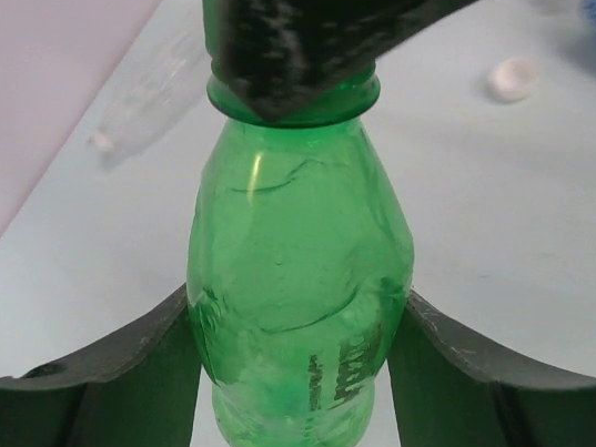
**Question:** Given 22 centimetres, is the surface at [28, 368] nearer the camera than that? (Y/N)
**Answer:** N.

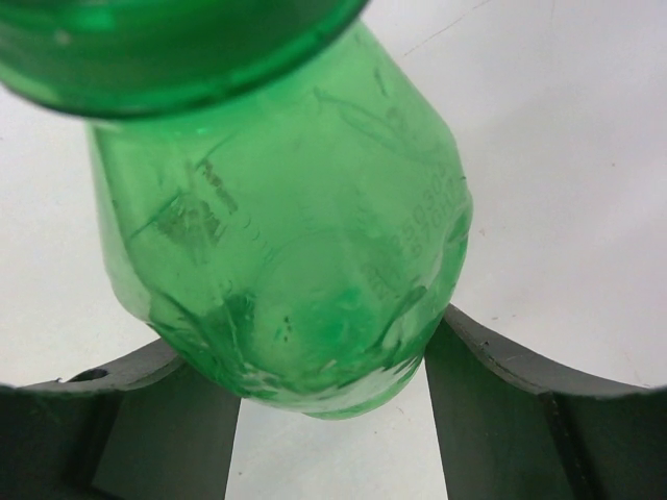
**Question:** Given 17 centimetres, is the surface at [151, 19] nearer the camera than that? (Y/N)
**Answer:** N.

